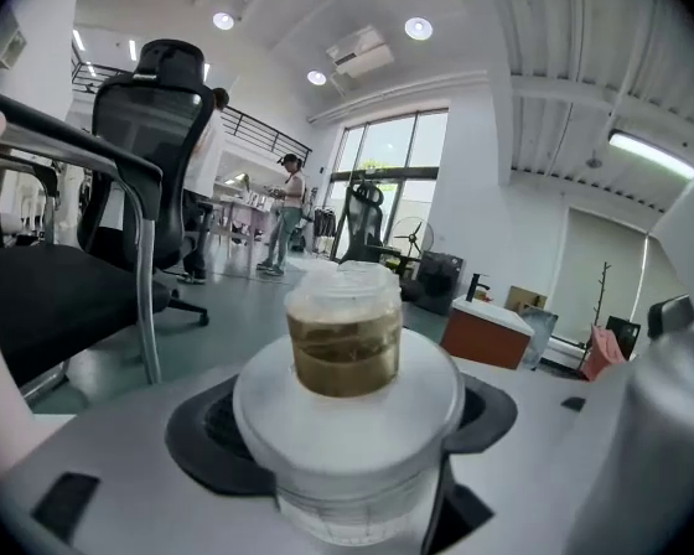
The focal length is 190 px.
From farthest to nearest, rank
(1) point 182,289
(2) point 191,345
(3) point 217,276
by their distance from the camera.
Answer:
(3) point 217,276
(1) point 182,289
(2) point 191,345

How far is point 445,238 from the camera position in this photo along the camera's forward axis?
2.971m

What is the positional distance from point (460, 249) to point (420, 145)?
2.520 m

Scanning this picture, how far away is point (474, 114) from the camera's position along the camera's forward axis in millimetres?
2362

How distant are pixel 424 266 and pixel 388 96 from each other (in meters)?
4.044

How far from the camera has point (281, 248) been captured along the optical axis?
87.26 inches

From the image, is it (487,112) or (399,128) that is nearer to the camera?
(487,112)

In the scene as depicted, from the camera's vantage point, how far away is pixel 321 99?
14.220 feet

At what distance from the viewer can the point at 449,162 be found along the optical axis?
9.277 feet

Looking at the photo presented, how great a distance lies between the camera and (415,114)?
3.328m

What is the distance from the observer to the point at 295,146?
4.908m

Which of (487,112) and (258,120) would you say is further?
(258,120)

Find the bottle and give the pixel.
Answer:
(345, 342)

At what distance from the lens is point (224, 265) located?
1.995 meters

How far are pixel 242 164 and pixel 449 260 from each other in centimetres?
569.1

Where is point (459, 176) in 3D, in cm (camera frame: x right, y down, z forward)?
(198.4, -176.5, 273.5)

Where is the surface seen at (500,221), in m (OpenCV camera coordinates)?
(2.392, -0.851, 2.355)

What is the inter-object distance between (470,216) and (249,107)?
5.888m
